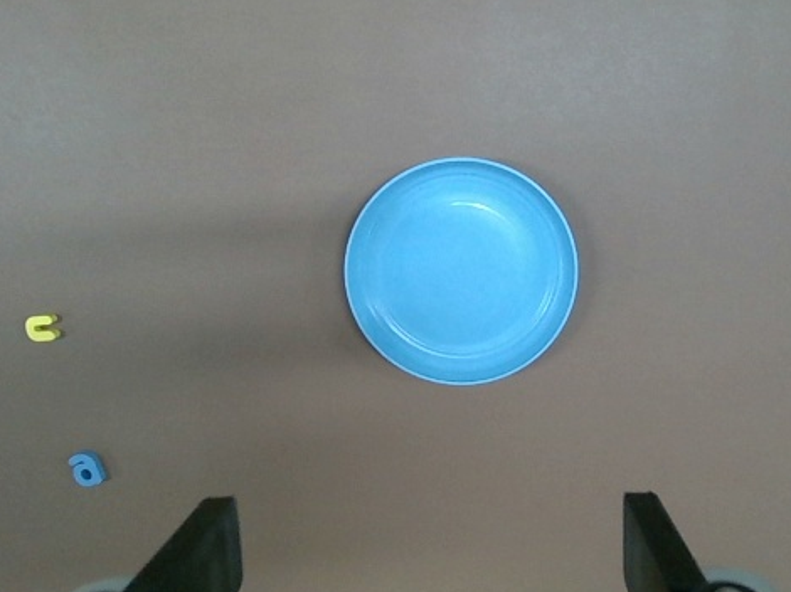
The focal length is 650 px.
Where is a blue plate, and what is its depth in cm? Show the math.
Position in the image: (463, 251)
Endpoints: (345, 271), (578, 271)
Apparent size = 578 − 345 = 233 px
Actual size ≈ 19.8 cm
Depth = focal length × actual size ÷ apparent size = 650 × 19.8 ÷ 233 = 55.2 cm
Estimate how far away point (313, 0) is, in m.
0.530
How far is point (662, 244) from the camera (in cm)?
57.4
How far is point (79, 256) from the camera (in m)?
0.571
